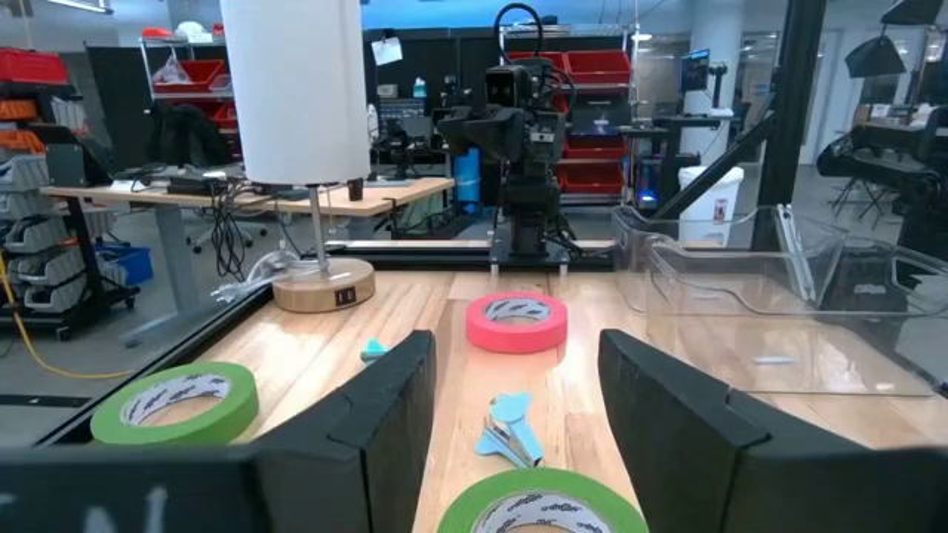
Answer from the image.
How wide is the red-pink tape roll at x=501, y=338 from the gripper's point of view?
Approx. 109 mm
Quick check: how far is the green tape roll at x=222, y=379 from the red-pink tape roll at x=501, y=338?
Approx. 270 mm
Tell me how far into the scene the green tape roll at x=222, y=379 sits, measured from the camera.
Approx. 434 mm
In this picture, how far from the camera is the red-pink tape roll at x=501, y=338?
Approx. 512 mm
